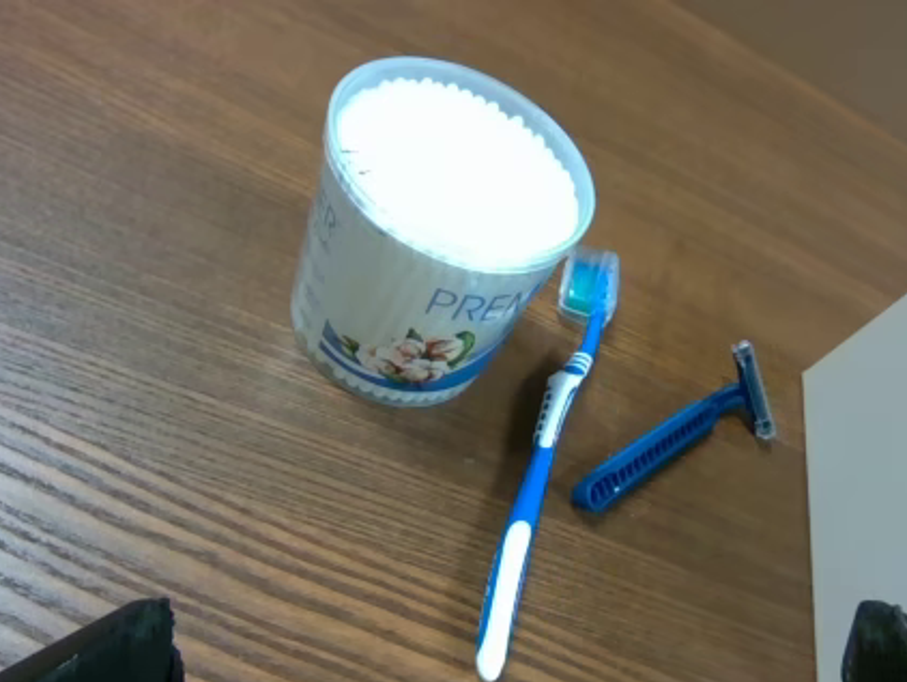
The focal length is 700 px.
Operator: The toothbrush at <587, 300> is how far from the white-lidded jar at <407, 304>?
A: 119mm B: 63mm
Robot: A
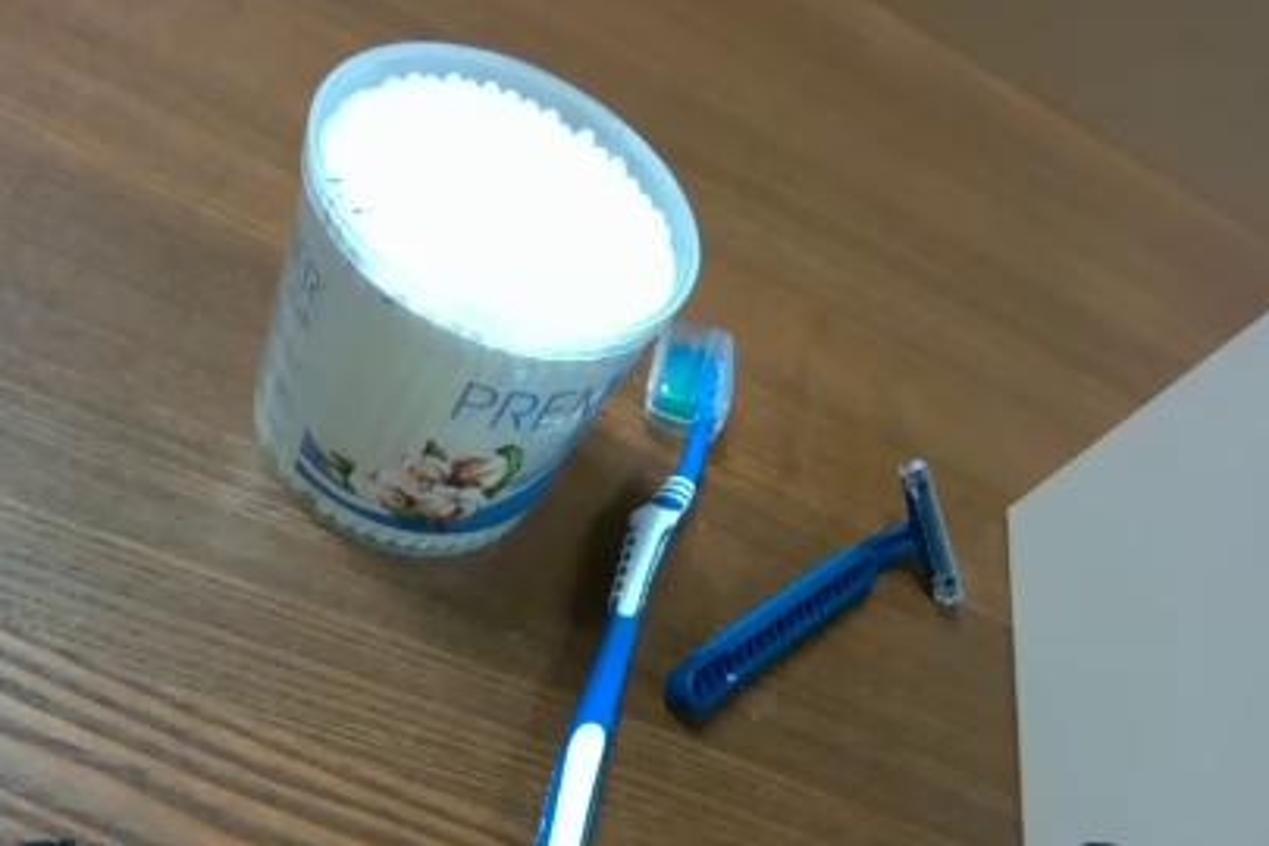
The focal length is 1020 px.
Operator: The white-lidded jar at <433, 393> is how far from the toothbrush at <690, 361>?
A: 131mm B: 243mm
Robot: A
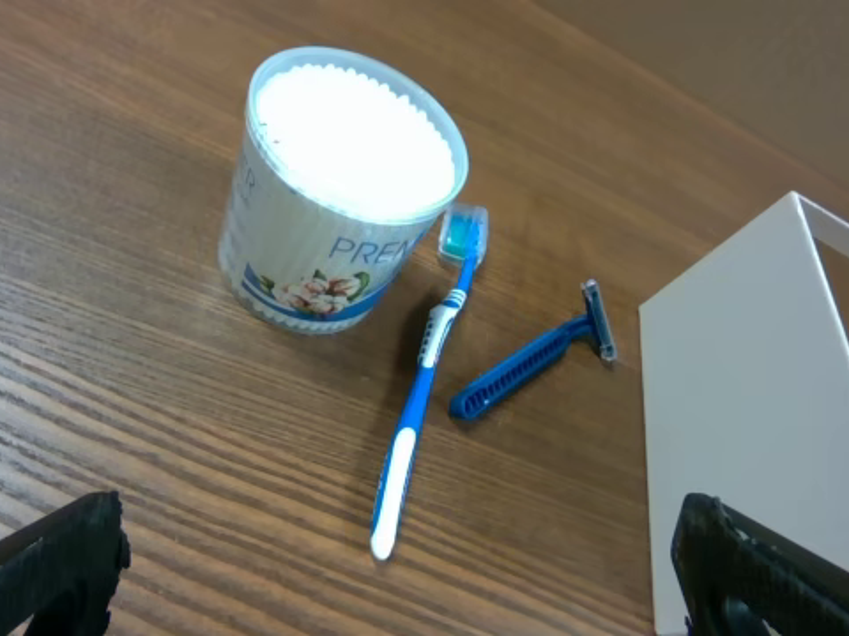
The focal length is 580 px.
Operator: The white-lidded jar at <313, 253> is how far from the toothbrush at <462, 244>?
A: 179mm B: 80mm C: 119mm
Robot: C
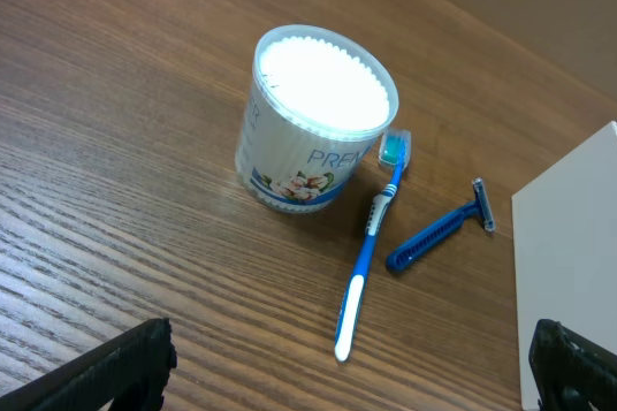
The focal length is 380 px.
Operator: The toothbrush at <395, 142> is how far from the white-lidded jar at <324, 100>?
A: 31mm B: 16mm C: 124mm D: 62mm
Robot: C
